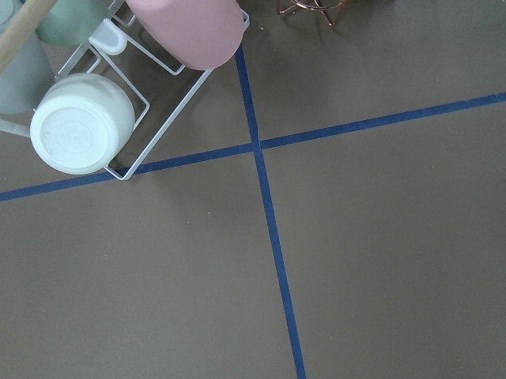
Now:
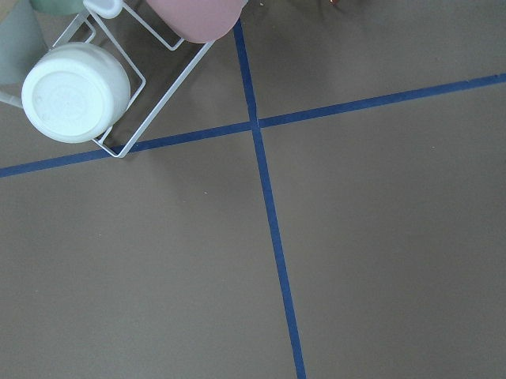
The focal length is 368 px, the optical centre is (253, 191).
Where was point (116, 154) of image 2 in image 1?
[121, 176]
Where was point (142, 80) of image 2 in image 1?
[146, 105]
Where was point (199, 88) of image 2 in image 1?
[202, 111]
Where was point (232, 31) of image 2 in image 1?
[233, 58]
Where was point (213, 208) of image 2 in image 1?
[216, 229]
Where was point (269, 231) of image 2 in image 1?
[272, 251]
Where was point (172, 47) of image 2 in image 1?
[175, 72]
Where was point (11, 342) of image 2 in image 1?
[19, 361]
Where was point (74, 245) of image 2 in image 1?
[81, 266]
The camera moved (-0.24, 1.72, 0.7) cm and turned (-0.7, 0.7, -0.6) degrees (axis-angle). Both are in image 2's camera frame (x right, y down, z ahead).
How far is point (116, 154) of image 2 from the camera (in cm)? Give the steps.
In image 1: (121, 176)
Lens distortion: small
Without the rotation = (121, 176) rotated by (0.7, -0.7, 0.6) degrees = (116, 170)
Parallax in y = 170 - 154 = 16 px
Pixels from centre = 170 - 191 = -21 px
Depth = (focal length * move down - pixels from centre * move ahead) / parallax = (368 * 1.72 - (-21) * 0.7) / 16 = (632.96 - (-14.7)) / 16 = 647.66 / 16 = 40.5 cm
